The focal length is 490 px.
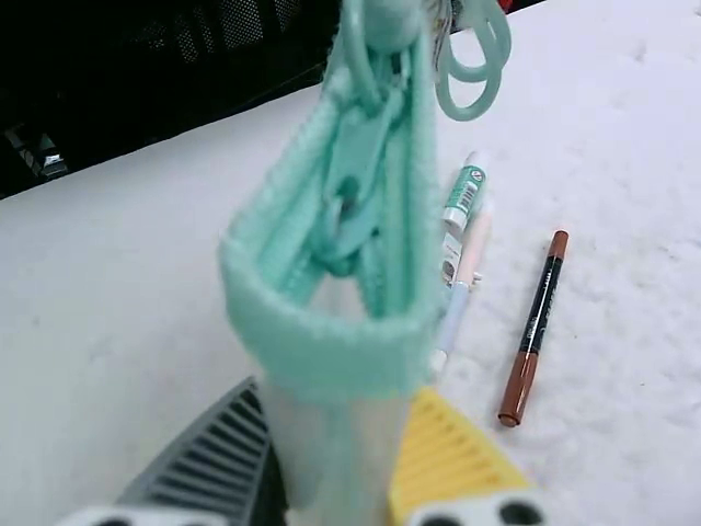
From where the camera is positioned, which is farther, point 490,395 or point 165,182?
point 165,182

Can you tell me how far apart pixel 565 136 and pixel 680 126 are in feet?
0.292

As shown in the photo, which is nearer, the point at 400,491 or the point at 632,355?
the point at 400,491

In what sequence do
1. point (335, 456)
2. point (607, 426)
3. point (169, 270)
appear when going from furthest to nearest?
point (169, 270) > point (607, 426) > point (335, 456)

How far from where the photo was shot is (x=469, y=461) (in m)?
0.090

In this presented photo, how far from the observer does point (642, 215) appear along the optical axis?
0.346m

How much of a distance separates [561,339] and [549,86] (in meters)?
0.262

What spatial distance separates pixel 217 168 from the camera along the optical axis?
440mm

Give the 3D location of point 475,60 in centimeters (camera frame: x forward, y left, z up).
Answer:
(51.1, -12.8, 21.2)

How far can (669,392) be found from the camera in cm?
26.6

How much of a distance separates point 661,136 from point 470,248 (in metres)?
0.192

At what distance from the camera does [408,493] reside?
3.29 inches

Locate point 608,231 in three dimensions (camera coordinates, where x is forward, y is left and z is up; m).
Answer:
(0.343, -0.177, 0.024)

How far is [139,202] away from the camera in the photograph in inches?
16.77

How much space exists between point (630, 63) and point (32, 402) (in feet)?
1.812

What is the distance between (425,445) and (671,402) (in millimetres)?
232

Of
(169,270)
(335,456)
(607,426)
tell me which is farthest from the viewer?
(169,270)

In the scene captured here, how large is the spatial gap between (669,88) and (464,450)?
1.507 feet

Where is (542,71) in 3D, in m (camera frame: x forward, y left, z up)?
(0.465, -0.179, 0.182)

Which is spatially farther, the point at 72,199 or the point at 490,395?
the point at 72,199

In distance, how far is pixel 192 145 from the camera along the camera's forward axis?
1.542 ft

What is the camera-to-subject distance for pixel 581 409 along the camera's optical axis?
0.870 feet

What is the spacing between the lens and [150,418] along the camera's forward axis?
290mm
